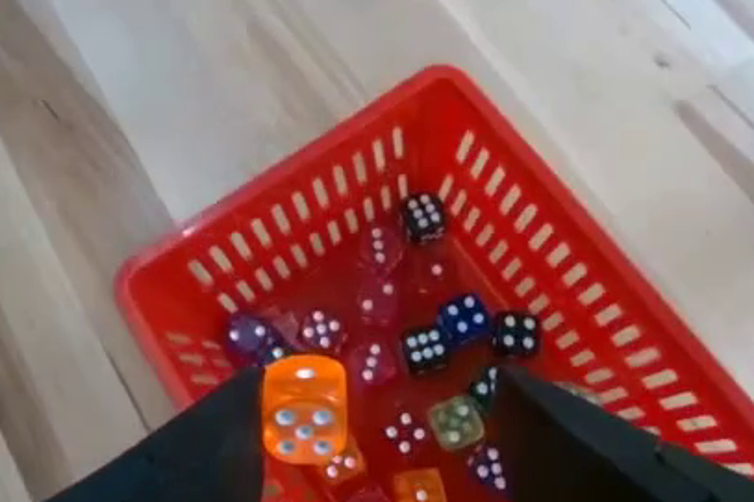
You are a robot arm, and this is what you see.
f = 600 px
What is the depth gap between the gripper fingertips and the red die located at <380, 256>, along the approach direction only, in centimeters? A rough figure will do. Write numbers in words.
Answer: Ten centimetres.
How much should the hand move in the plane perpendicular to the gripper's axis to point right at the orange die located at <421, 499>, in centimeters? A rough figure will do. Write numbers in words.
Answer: Two centimetres to the right; seven centimetres down.
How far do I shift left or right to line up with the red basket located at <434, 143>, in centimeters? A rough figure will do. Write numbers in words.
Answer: Two centimetres to the right.
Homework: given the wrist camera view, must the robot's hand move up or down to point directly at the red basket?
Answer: Up.
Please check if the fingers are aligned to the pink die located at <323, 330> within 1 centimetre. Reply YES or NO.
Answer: NO.
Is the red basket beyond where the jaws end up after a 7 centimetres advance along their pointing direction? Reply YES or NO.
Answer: YES.
